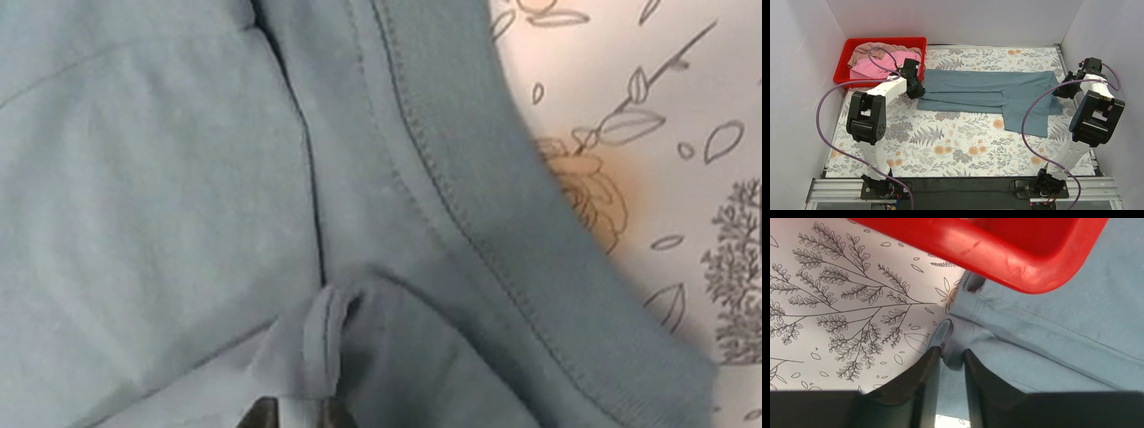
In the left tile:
Projected onto the approach axis, the distance from the fingertips to the small pleat seen at [321, 345] comes to 2.8 centimetres.
The lateral shift required before the jaws line up with the small pleat seen at [321, 345] is 0.5 centimetres to the right.
